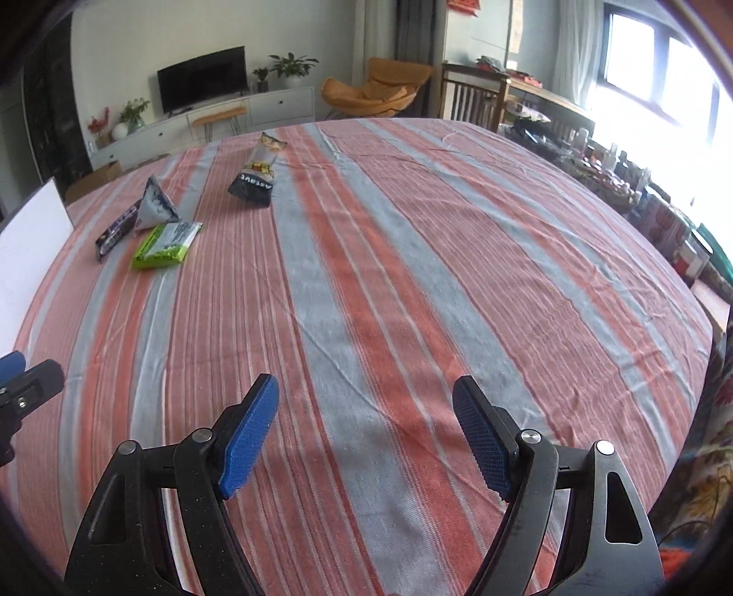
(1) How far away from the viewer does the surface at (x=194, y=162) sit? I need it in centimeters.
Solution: 37 cm.
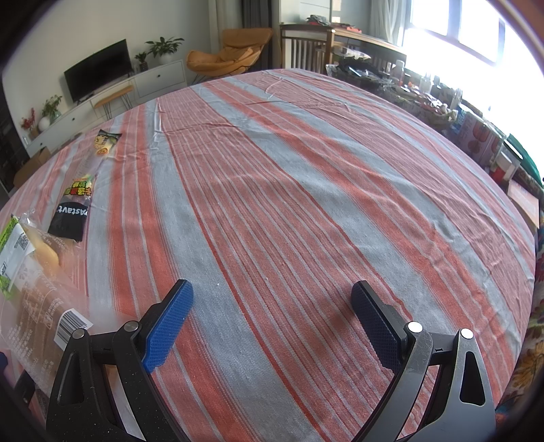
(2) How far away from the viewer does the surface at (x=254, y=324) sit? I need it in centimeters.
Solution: 11 cm.
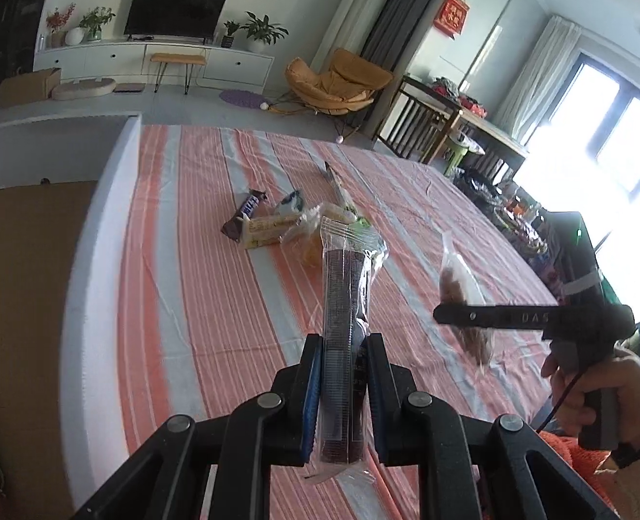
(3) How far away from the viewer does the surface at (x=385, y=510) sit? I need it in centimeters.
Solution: 19 cm.
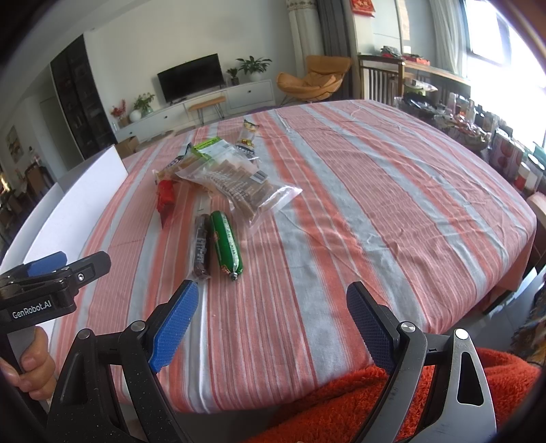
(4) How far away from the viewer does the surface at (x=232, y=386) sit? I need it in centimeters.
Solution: 13 cm.
